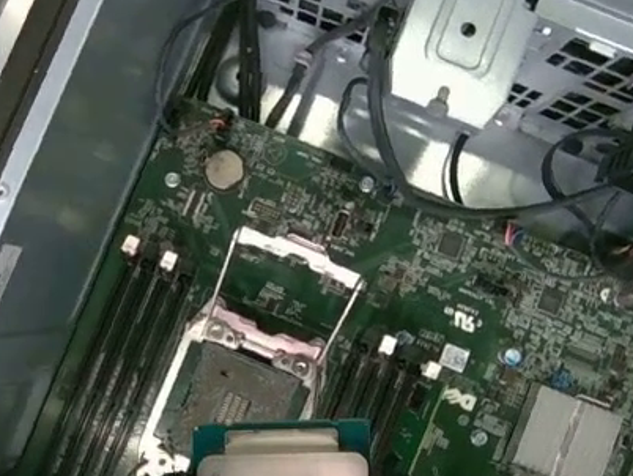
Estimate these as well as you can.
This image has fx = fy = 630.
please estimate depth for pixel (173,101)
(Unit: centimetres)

Roughly 32.4 centimetres.

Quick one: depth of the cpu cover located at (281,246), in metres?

Roughly 0.276 metres.

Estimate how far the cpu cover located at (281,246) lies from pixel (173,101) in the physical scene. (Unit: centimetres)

Roughly 10.7 centimetres.

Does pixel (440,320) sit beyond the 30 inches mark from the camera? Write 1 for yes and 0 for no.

0

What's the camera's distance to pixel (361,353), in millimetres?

Roughly 315 millimetres.

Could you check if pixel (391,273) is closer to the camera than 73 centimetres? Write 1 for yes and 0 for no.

1

